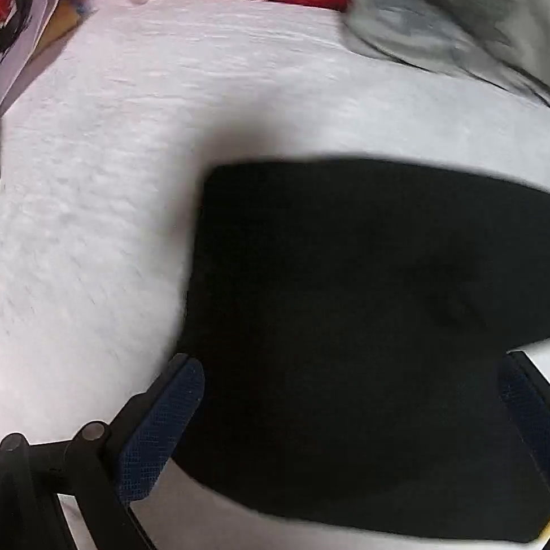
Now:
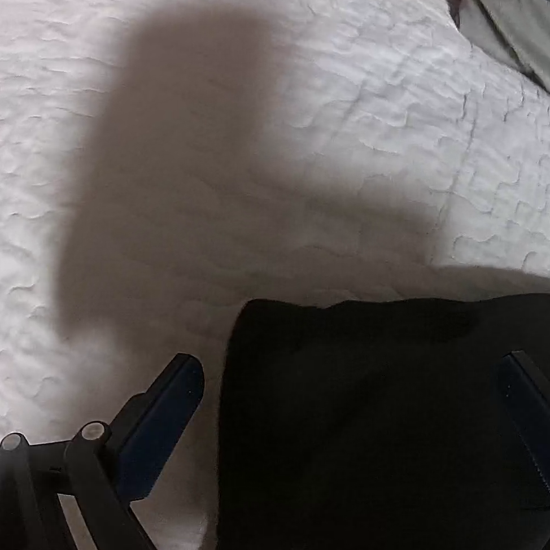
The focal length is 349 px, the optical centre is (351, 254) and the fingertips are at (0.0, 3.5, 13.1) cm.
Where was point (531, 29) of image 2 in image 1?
[381, 30]
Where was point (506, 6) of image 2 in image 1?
[363, 22]
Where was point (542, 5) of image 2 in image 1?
[382, 13]
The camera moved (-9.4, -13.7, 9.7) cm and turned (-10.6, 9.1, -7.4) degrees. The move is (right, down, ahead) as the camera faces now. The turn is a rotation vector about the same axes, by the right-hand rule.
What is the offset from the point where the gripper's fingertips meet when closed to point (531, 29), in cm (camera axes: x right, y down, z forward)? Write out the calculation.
In image 1: (381, 30)
Lens distortion: too large to triangulate
Depth by eye ≈ 16.4 cm
Right of the camera ≈ 11.4 cm
Down from the camera ≈ -14.2 cm
From the fingertips = (right, down, depth) - fingertips = (11.4, -14.2, 16.4) - (0.0, 3.5, 13.1) = (11.4, -17.7, 3.3) cm
Between the fingers? no
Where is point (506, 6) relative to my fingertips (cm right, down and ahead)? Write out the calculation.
In image 1: (363, 22)
Lens distortion: too large to triangulate
Depth by eye ≈ 16.1 cm
Right of the camera ≈ 9.7 cm
Down from the camera ≈ -15.5 cm
From the fingertips = (right, down, depth) - fingertips = (9.7, -15.5, 16.1) - (0.0, 3.5, 13.1) = (9.7, -19.0, 3.0) cm
Between the fingers? no
